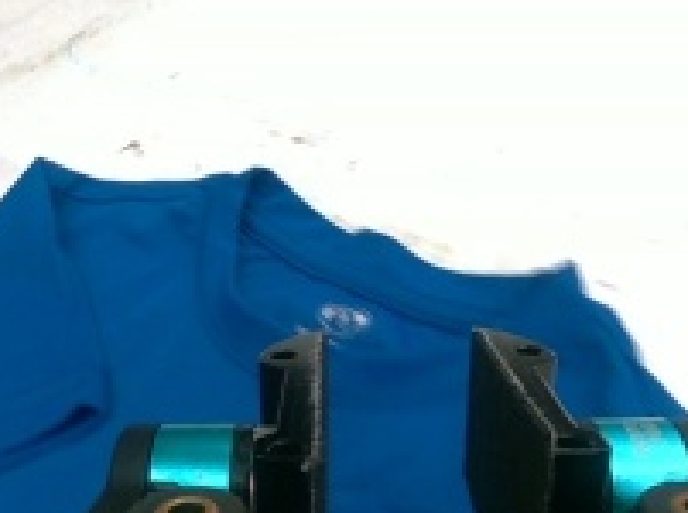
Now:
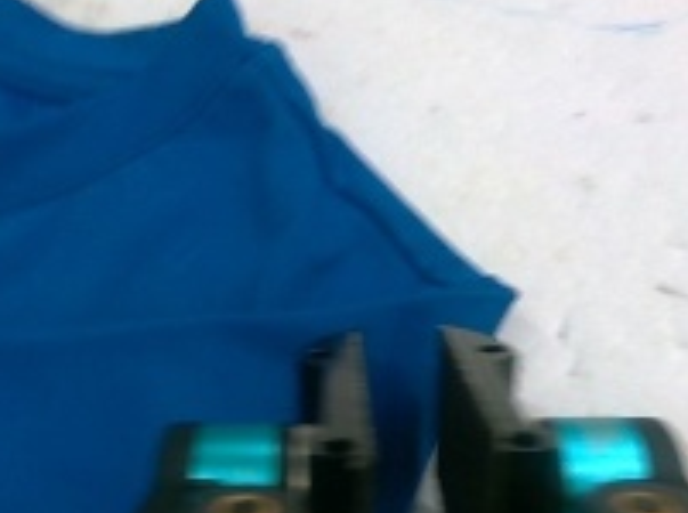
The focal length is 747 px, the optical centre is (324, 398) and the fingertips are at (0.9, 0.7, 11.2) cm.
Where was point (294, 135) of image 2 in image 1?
[626, 376]
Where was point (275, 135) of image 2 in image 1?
[614, 375]
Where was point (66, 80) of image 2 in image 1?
[439, 310]
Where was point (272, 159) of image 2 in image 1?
[610, 392]
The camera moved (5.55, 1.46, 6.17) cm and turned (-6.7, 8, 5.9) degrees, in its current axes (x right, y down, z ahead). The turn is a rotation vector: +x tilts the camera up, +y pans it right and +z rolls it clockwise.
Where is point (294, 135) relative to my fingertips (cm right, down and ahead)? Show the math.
Same point in image 1: (626, 376)
Lens distortion: small
Without the rotation = (626, 376) rotated by (6.7, -8, -5.9) degrees = (505, 266)
Parallax in x = 505 - 294 = 211 px
Pixels from centre = 505 - 324 = 181 px
Depth = (focal length * move right - pixels from centre * move ahead) / parallax = (747 * 5.55 - 181 * 6.17) / 211 = (4145.85 - 1116.77) / 211 = 3029.08 / 211 = 14.4 cm
Right of the camera = (x - centre x) * depth / focal length = (294 - 324) * 14.4 / 747 = -0.6 cm
Down from the camera = (y - centre y) * depth / focal length = (135 - 398) * 14.4 / 747 = -5.1 cm
Offset = (right, down, depth) - fingertips = (-0.6, -5.1, 14.4) - (0.9, 0.7, 11.2) = (-1.5, -5.8, 3.2) cm
Would the fingertips close on that exact spot? no
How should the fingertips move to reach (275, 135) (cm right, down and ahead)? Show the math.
Same point in image 1: (614, 375)
Lens distortion: small
Without the rotation = (614, 375) rotated by (6.7, -8, -5.9) degrees = (494, 266)
Parallax in x = 494 - 275 = 219 px
Pixels from centre = 494 - 324 = 170 px
Depth = (focal length * move right - pixels from centre * move ahead) / parallax = (747 * 5.55 - 170 * 6.17) / 219 = (4145.85 - 1048.9) / 219 = 3096.95 / 219 = 14.1 cm
Right of the camera = (x - centre x) * depth / focal length = (275 - 324) * 14.1 / 747 = -0.9 cm
Down from the camera = (y - centre y) * depth / focal length = (135 - 398) * 14.1 / 747 = -5.0 cm
Offset = (right, down, depth) - fingertips = (-0.9, -5.0, 14.1) - (0.9, 0.7, 11.2) = (-1.8, -5.7, 2.9) cm
Would the fingertips close on that exact spot? no
